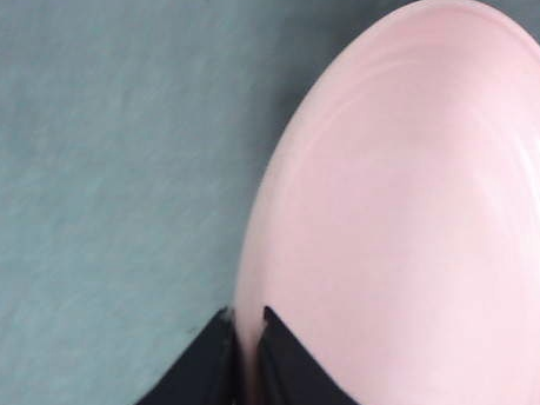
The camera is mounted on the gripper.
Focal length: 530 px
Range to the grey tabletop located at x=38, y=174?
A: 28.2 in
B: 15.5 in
B: 15.5 in
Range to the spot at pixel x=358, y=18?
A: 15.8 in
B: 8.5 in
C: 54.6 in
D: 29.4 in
A: 15.8 in
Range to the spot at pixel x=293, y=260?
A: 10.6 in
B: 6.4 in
B: 6.4 in
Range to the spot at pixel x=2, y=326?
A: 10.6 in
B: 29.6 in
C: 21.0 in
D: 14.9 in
D: 14.9 in
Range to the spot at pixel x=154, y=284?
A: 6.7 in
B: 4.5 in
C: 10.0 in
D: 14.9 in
D: 14.9 in
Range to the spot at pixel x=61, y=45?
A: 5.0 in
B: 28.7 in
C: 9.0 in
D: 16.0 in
D: 16.0 in
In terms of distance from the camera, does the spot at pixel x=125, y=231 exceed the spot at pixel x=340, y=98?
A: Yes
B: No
A: Yes
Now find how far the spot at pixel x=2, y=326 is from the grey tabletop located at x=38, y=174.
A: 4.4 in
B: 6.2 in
A: 4.4 in
